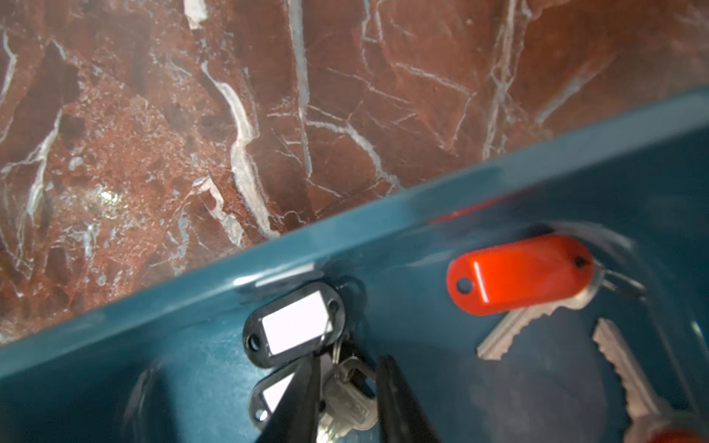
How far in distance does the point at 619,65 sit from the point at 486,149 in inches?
2.25

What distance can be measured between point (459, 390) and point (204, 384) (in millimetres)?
106

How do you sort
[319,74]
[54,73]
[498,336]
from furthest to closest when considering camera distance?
[54,73] → [319,74] → [498,336]

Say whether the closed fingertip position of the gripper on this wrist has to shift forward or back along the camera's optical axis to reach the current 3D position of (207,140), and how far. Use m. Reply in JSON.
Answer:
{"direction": "forward", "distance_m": 0.024}

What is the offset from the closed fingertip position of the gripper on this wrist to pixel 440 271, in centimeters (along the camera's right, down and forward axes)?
(3.6, -3.3, 0.2)

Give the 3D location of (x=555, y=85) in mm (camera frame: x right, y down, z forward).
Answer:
(84, -51, 99)

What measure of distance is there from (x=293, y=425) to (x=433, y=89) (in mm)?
120

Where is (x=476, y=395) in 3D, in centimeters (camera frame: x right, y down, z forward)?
(4.9, 6.1, 9.3)

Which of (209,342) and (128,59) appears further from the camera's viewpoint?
(128,59)

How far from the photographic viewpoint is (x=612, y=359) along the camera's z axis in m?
0.088

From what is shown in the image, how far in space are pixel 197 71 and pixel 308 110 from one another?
0.061m

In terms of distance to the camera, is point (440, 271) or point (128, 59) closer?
point (440, 271)

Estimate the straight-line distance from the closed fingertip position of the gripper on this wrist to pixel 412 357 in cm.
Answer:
2.6

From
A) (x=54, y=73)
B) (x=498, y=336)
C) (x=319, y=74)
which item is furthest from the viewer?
(x=54, y=73)

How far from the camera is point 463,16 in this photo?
106mm

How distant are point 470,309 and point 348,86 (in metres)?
0.101

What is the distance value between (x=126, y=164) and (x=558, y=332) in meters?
0.202

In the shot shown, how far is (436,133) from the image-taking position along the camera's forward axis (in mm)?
105

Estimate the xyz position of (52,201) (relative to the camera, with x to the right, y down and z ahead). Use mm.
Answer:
(-154, -11, 130)

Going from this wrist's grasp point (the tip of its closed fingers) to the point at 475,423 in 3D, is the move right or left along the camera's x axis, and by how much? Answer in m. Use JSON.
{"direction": "right", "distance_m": 0.048}

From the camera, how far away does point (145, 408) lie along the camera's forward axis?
109mm

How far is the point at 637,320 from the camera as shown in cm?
8.7

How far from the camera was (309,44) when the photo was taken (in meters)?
0.115

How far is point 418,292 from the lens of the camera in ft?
0.322

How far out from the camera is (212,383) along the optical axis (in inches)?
4.25

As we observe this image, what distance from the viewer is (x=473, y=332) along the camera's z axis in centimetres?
9.5
